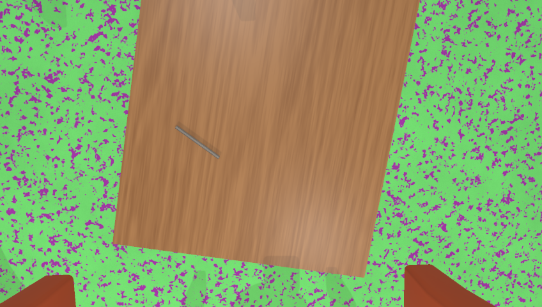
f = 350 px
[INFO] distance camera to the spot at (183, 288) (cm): 33.8
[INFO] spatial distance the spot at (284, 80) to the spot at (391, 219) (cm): 17.0
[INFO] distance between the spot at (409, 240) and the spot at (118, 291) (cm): 28.8
